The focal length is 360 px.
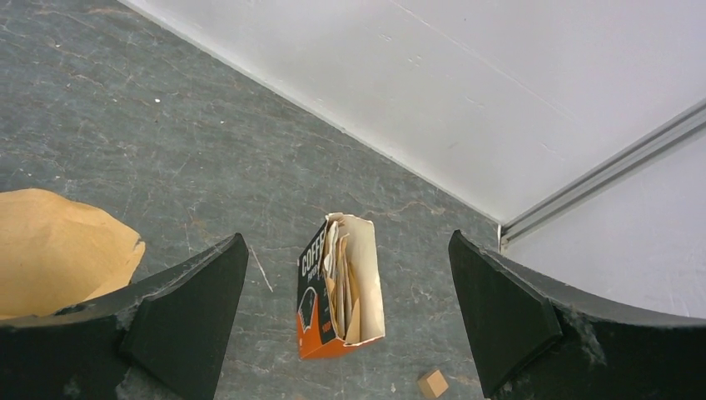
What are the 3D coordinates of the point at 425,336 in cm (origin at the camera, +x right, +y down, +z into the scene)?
(10.7, 19.6, 52.1)

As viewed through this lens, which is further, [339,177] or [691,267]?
[339,177]

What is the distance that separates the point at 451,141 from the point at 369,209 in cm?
19.7

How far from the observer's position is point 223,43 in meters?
0.645

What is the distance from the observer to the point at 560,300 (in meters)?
0.079

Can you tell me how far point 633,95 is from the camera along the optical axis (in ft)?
1.639

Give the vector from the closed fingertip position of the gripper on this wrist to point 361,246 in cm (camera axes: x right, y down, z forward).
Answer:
(1.3, 3.4, 25.5)

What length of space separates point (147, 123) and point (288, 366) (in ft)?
1.286

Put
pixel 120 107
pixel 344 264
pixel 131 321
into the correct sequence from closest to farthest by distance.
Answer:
pixel 131 321 < pixel 344 264 < pixel 120 107

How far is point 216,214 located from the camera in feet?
1.609

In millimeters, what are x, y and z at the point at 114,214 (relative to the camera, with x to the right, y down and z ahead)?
(-291, 16, 438)

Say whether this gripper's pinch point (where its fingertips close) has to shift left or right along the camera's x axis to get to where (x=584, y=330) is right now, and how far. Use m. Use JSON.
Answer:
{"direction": "right", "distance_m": 0.043}

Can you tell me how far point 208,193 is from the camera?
50.1 cm

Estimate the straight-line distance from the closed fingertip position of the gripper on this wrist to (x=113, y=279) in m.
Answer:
0.182

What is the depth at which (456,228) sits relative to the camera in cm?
66.1

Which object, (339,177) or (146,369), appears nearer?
(146,369)

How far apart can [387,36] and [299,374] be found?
0.491 meters

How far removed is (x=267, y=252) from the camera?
493mm

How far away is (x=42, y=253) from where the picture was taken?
0.762ft

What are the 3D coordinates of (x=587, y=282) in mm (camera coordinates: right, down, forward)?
(343, 119, 519)

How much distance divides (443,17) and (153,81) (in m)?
0.451

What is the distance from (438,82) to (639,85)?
0.272 meters

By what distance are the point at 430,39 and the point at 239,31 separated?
1.080 feet

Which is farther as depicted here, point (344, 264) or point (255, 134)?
point (255, 134)

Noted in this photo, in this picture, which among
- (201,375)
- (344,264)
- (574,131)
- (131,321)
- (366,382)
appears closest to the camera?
(131,321)

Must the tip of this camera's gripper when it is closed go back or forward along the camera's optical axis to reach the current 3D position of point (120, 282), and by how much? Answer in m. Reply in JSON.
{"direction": "forward", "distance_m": 0.078}

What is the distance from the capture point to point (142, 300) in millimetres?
80
